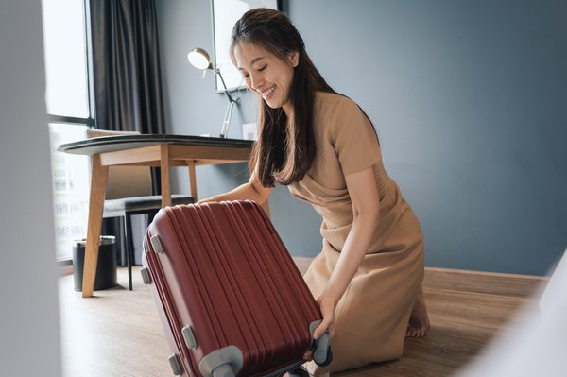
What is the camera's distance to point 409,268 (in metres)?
1.32

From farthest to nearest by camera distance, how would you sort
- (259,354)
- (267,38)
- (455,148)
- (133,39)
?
(133,39)
(455,148)
(267,38)
(259,354)

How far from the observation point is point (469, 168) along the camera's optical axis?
1.94 meters

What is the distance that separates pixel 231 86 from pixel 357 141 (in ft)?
6.81

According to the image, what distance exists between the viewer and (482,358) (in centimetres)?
125

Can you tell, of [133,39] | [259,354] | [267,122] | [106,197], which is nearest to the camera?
[259,354]

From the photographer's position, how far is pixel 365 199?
1093mm

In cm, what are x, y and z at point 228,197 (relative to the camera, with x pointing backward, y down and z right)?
(-123, 2, -15)

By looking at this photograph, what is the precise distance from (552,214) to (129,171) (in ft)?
7.98

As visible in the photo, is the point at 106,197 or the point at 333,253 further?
the point at 106,197

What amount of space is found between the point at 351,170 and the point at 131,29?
2.83 metres

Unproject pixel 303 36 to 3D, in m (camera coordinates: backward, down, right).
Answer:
(-2.54, -0.86, 0.11)

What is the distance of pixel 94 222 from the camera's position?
2.25 m

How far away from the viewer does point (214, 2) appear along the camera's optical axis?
3.11 m

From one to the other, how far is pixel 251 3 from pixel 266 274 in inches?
94.1

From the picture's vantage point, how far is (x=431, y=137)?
6.70ft

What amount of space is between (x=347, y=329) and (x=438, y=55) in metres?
1.37

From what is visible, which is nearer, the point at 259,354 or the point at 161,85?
the point at 259,354

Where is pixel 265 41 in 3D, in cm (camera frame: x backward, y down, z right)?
(-106, -35, -4)

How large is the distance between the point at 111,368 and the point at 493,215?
155 centimetres

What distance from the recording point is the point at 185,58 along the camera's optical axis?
11.0 feet

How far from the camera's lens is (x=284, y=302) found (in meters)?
0.89
